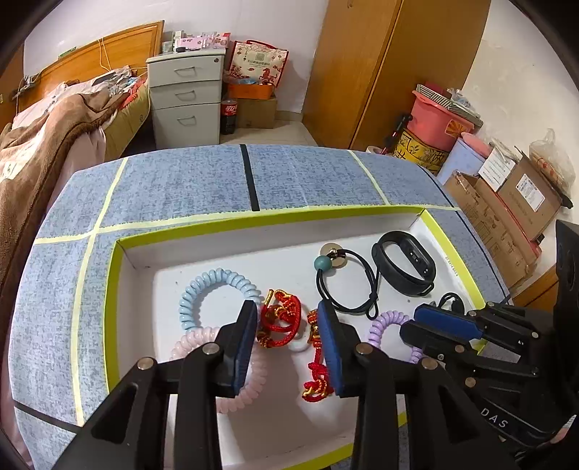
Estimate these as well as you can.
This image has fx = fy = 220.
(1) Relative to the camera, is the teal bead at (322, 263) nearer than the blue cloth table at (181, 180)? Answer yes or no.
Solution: Yes
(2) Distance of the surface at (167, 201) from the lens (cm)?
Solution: 18.4 centimeters
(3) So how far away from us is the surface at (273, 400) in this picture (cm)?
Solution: 10.8 centimeters
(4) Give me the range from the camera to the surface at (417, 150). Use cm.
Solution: 80.8 centimeters
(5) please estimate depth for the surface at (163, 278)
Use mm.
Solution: 141 millimeters
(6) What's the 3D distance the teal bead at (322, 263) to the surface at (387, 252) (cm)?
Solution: 7.6 centimeters
